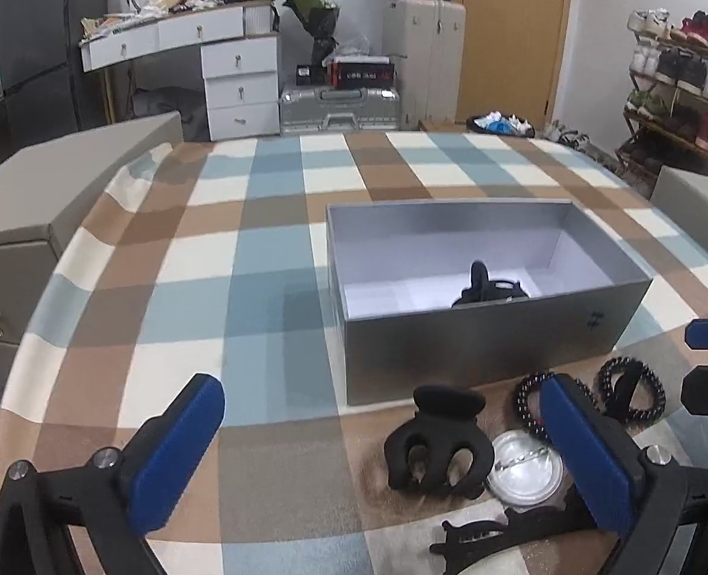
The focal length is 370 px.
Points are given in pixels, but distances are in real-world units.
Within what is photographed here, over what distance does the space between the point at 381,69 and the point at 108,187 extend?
123.6 cm

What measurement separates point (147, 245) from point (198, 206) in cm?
7.5

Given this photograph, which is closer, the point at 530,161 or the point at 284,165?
the point at 284,165

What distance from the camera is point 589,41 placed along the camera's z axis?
155.1cm

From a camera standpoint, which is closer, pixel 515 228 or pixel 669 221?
pixel 515 228

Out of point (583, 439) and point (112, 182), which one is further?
point (112, 182)

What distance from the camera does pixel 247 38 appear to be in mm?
1279

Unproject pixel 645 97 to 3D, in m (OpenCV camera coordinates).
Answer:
(1.281, -0.841, 1.098)

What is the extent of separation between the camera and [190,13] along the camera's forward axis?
44.99 inches

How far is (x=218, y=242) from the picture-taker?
30.4cm

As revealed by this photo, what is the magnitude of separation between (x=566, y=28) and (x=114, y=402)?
2.70 m

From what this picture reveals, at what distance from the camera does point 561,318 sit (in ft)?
0.55

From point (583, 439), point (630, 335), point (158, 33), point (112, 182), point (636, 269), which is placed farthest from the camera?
point (158, 33)

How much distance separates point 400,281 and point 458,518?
0.16 meters

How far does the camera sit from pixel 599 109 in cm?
164.9

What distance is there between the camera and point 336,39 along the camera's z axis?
167.6cm

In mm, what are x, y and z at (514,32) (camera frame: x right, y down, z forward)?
(941, -1544, 1690)

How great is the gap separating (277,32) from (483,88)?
127.7cm

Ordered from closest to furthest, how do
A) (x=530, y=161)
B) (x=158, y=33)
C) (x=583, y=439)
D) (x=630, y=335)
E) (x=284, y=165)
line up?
(x=583, y=439), (x=630, y=335), (x=284, y=165), (x=530, y=161), (x=158, y=33)

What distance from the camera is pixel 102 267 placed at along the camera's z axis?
0.905 feet

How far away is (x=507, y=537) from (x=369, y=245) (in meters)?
0.18

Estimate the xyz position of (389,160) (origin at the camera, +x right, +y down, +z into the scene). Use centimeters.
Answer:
(4.3, -16.0, 44.7)

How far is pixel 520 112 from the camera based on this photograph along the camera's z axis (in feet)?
6.68
